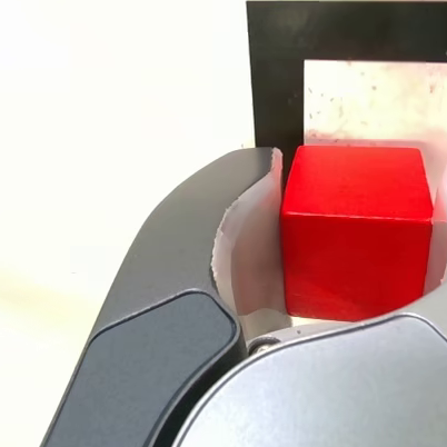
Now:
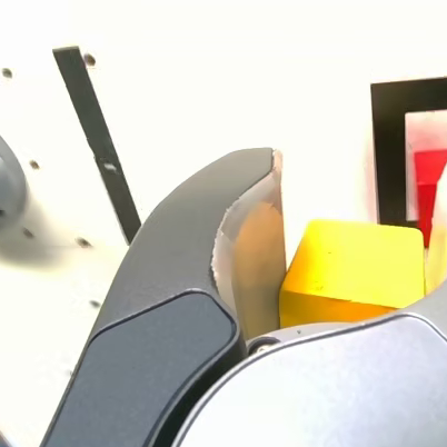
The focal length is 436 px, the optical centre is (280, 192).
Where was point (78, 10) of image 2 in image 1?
out of view
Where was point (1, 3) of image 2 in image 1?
out of view
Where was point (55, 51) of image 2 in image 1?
out of view
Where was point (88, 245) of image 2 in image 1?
out of view
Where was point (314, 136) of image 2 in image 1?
[157, 85]
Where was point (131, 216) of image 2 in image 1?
out of view
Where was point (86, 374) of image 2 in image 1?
on the gripper
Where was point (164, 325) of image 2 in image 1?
on the gripper
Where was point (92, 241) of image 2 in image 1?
out of view
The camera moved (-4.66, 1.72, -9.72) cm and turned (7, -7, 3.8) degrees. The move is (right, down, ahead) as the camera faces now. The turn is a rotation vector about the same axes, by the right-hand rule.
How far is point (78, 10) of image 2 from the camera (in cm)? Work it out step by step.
Match in image 1: out of view, so can't triangulate
Depth ≈ 25.2 cm
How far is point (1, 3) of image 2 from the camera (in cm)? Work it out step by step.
Match in image 1: out of view, so can't triangulate
Depth ≈ 26.1 cm
